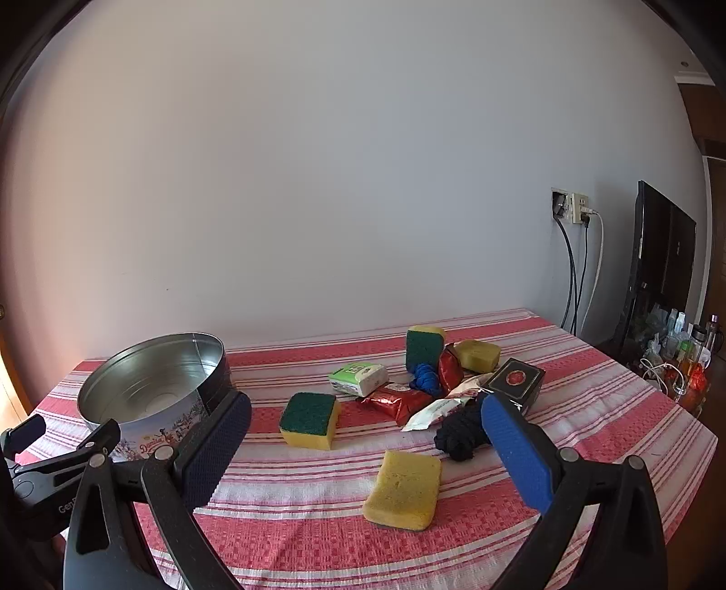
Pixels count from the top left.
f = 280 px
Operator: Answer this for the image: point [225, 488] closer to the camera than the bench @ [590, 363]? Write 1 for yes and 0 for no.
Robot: 1
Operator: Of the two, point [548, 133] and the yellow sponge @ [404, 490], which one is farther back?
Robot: point [548, 133]
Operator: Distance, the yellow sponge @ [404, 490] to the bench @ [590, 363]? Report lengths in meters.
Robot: 0.409 m
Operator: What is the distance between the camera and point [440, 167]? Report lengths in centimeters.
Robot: 48.8 cm
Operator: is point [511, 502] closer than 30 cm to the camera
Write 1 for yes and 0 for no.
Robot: 1
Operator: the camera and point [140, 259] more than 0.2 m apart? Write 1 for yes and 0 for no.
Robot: 1
